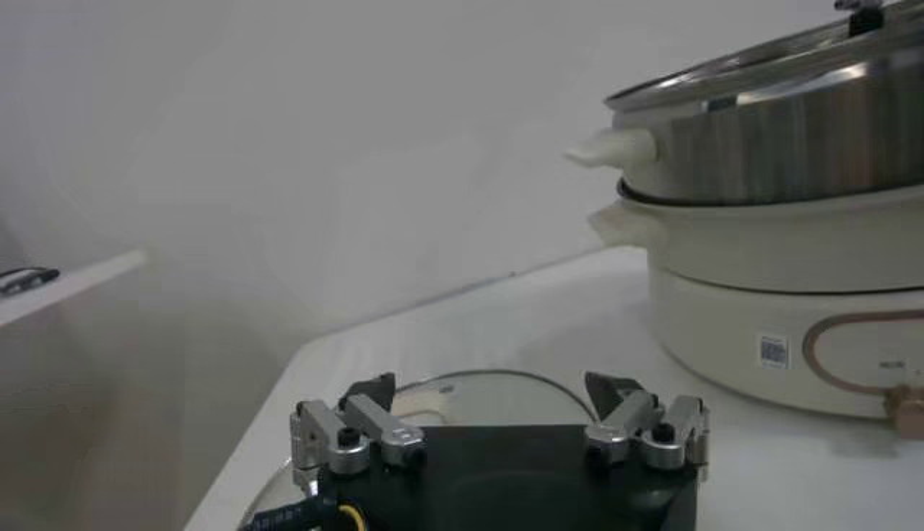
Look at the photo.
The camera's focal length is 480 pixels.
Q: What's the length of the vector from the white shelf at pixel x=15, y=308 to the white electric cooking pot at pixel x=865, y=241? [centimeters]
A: ~64.0 centimeters
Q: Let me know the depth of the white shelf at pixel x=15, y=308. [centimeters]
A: 42.5 centimeters, roughly.
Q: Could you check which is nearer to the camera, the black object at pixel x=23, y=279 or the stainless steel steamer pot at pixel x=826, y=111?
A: The stainless steel steamer pot.
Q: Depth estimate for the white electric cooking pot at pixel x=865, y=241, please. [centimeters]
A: About 23.7 centimeters from the camera.
